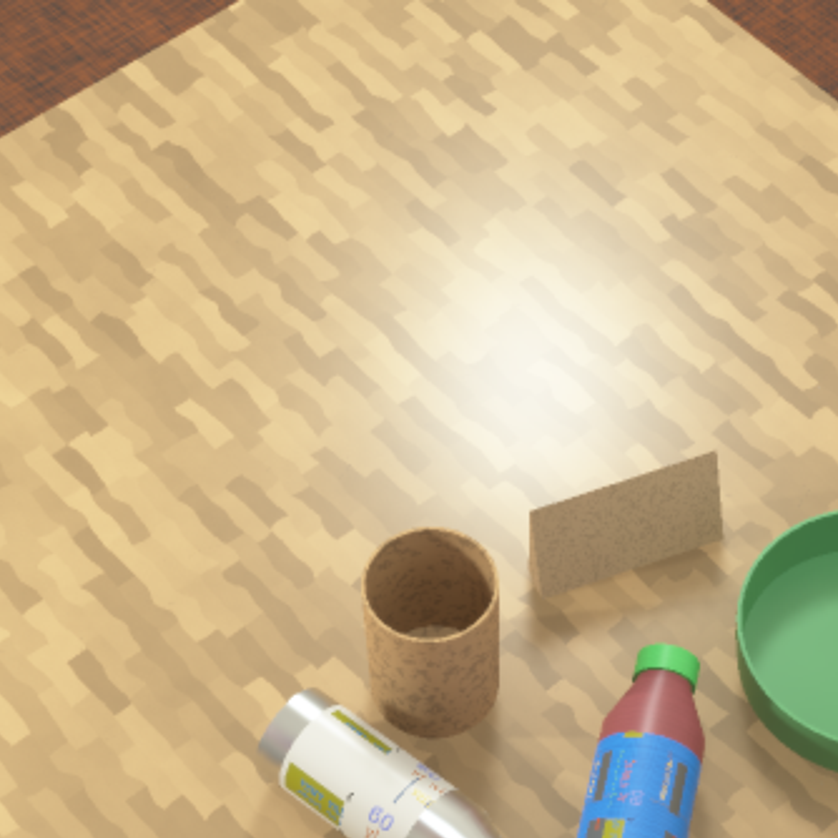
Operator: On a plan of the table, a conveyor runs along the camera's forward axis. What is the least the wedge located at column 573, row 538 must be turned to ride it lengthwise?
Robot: 72 degrees
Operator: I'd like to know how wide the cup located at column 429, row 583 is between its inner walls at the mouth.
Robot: 58 mm
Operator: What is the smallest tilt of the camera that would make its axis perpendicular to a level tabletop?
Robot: 37 degrees
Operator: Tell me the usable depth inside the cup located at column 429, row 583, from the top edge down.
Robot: 83 mm
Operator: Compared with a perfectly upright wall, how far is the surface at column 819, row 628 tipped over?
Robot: 90 degrees
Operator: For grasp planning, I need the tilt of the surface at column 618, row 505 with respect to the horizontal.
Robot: 71 degrees
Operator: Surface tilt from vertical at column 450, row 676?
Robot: 0 degrees
